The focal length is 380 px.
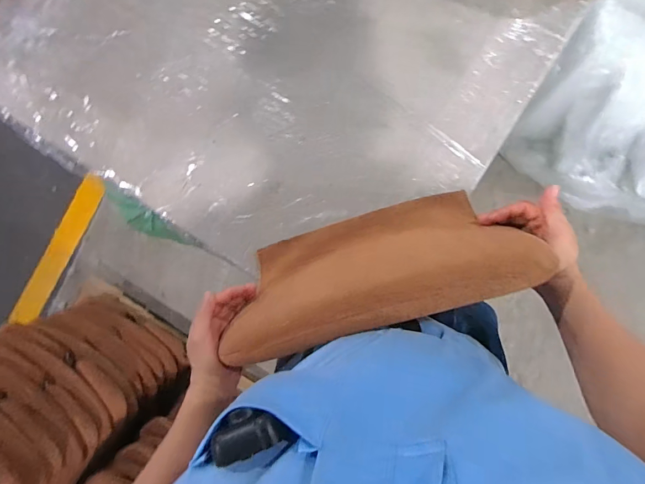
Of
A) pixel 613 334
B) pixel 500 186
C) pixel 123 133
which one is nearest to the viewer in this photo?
pixel 613 334

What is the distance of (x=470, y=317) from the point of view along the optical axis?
61.5 centimetres

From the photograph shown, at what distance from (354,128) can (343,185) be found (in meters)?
0.095

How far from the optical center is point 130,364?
121.3cm

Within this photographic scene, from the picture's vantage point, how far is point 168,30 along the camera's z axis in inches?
25.94

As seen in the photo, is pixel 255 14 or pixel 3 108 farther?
pixel 3 108

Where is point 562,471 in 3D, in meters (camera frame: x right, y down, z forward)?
(0.139, 0.133, 0.220)

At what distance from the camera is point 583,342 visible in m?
0.443

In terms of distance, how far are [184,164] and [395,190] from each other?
36.9cm

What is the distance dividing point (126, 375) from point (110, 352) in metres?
0.097

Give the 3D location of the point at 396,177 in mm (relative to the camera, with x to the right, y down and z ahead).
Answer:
(121, -104, 618)

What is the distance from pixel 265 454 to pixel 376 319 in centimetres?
21.2

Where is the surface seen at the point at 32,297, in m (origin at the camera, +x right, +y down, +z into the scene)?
(-1.217, 0.233, 1.598)

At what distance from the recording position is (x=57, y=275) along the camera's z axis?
5.249 ft

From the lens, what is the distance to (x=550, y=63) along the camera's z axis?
1.877 ft

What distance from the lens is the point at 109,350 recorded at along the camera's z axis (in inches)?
47.57

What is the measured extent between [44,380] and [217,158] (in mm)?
817

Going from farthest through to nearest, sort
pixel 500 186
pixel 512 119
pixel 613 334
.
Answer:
pixel 500 186 → pixel 512 119 → pixel 613 334

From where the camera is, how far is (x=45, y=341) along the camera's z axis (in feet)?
3.590

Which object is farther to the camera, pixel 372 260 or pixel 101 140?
pixel 101 140

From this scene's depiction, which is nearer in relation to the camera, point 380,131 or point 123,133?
point 380,131

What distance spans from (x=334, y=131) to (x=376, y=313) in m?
0.338

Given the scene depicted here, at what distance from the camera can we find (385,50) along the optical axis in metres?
0.603
